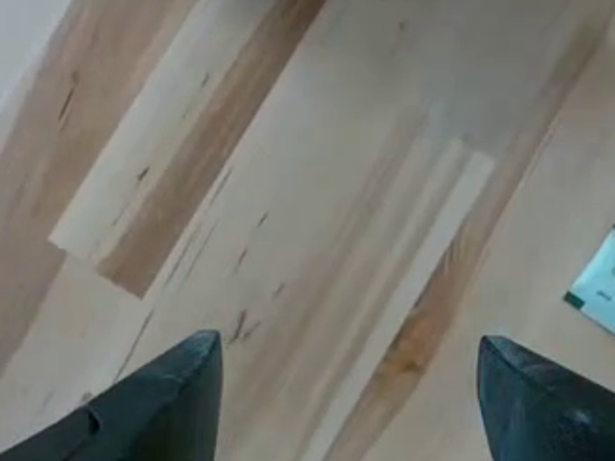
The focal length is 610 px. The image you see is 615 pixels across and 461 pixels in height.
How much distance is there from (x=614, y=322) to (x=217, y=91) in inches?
6.73

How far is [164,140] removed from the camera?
0.24 meters

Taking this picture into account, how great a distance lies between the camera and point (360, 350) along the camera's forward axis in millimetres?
222

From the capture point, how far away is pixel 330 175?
0.23 m

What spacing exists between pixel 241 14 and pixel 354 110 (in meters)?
0.06

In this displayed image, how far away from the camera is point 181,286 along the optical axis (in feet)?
0.75

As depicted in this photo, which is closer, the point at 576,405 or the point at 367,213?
the point at 576,405

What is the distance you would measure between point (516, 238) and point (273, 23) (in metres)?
0.12

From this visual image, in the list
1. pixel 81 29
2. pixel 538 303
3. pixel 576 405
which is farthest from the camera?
pixel 81 29

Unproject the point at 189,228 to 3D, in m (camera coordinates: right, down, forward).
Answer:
(-0.045, -0.001, 0.232)

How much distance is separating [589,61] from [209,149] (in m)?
0.15

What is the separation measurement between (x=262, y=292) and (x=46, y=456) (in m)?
0.17

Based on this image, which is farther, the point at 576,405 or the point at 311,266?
the point at 311,266

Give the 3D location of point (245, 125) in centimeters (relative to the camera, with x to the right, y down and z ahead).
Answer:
(-2.4, -4.0, 23.6)

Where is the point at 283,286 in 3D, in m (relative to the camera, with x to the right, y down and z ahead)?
(-0.009, 0.021, 0.227)

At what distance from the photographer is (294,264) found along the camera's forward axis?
0.748ft

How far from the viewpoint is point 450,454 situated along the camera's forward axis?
216 millimetres

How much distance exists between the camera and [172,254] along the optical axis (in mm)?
231

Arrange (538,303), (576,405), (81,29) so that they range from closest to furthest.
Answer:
(576,405) → (538,303) → (81,29)

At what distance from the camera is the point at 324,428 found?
0.719ft

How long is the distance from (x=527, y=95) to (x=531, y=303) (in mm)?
79

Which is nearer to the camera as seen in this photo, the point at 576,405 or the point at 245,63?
the point at 576,405

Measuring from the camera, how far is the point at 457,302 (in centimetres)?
22.3
